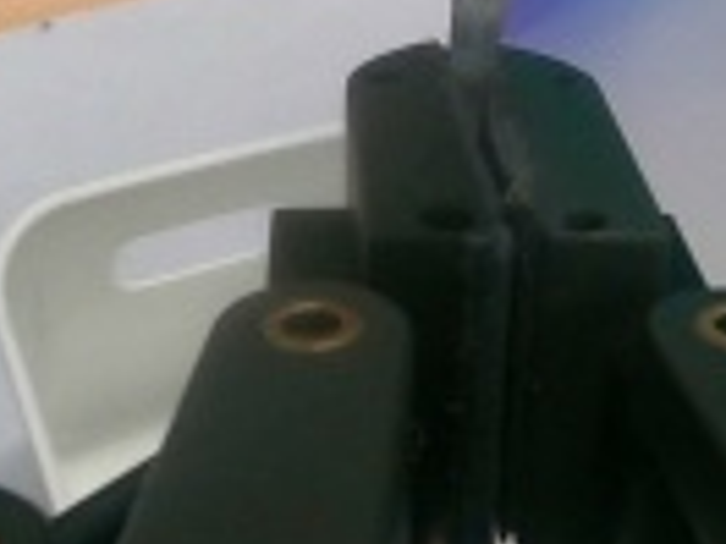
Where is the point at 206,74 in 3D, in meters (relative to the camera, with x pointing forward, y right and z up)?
(0.368, -0.048, 0.061)

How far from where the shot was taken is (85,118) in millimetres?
355

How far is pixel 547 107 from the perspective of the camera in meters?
0.107

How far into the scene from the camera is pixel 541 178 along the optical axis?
93 millimetres

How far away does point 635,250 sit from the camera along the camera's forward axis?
0.086 meters

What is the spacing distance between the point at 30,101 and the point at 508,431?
0.955 feet

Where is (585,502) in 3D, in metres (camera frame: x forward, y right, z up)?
(0.091, 0.017, -0.018)

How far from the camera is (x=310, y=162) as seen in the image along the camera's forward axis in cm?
25.7

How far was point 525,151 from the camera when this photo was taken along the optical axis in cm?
9.9

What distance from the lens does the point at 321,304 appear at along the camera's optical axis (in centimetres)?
8.3

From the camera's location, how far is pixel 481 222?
0.090 m

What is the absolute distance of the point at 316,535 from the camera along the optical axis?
0.206 ft

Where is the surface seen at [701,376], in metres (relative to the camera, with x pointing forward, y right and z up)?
(0.075, 0.021, -0.007)

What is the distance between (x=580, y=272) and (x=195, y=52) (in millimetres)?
302
